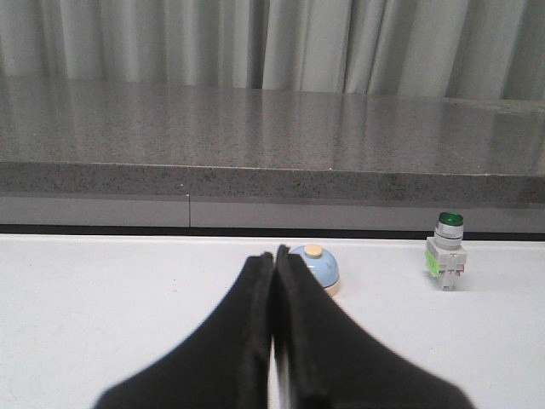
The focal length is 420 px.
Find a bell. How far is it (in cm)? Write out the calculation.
Location: (319, 268)
Edges: (305, 245), (338, 283)
Size in pixels = √((338 − 305)² + (283 − 245)²) = 50 px
Actual size ≈ 5.3 cm
Distance = focal length × actual size ÷ size in pixels = 420 × 5.3 ÷ 50 = 44.5 cm
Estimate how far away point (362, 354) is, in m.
0.07
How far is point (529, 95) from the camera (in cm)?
120.9
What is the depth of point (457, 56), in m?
1.15
